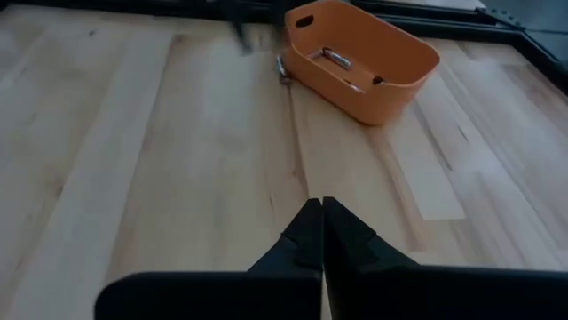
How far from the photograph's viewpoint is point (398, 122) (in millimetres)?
309

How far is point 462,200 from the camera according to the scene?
25.4 cm

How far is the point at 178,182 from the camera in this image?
22.8 centimetres

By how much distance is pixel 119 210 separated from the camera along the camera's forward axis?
20.7 centimetres

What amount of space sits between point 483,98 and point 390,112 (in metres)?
0.166

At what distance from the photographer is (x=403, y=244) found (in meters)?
0.220

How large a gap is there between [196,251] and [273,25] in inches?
12.86

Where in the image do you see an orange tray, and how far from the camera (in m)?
(359, 57), 0.357 m

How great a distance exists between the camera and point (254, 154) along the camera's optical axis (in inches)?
10.06

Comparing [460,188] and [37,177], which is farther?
[460,188]

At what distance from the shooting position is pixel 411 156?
11.00 inches

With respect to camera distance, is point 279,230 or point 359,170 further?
point 359,170

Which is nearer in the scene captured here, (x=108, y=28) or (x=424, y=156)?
(x=424, y=156)

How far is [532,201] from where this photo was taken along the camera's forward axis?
26.4 centimetres

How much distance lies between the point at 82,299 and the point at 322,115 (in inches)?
9.55

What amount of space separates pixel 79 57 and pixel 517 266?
0.453 meters

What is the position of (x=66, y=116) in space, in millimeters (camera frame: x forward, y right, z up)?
(254, -195, 39)

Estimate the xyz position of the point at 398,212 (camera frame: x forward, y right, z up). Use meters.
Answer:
(0.238, 0.093, -0.042)
